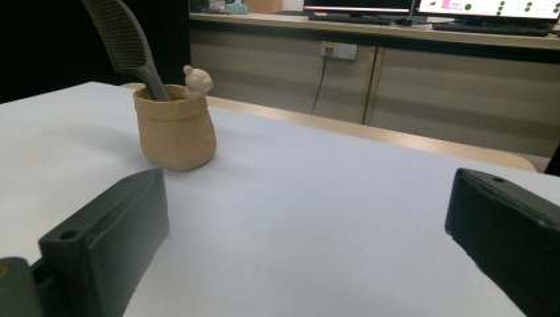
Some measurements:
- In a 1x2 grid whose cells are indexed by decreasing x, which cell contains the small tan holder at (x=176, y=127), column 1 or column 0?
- column 1
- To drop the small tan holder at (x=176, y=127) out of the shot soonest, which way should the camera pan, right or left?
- right
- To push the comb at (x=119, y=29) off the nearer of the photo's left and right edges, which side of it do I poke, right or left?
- right
